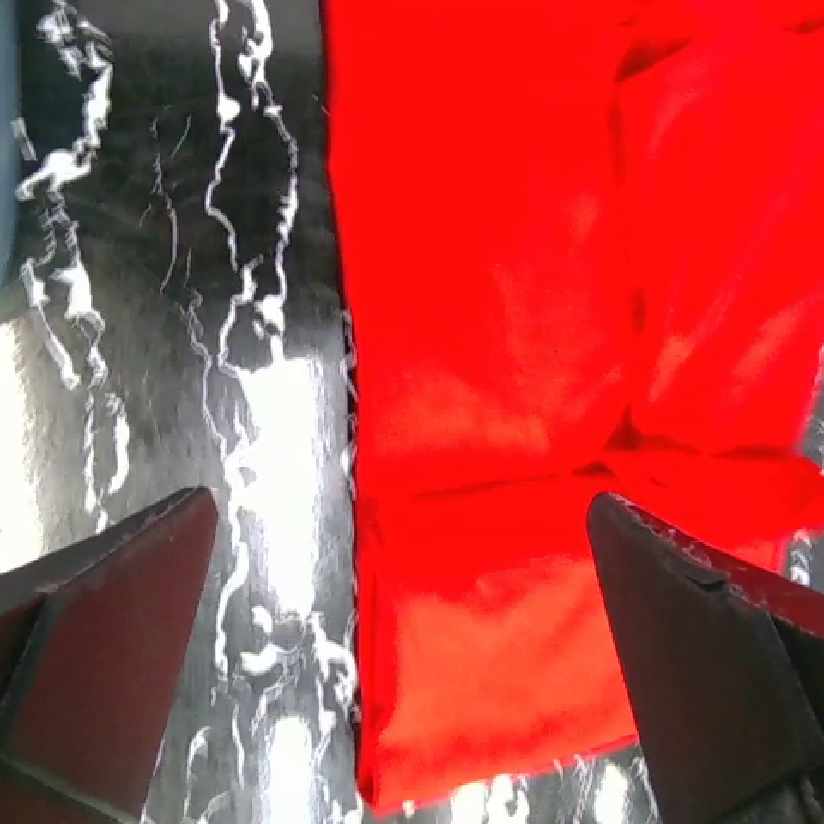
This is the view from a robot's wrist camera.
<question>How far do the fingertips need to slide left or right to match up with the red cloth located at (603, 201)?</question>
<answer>80mm right</answer>
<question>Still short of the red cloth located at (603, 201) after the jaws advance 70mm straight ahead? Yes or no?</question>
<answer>Yes</answer>
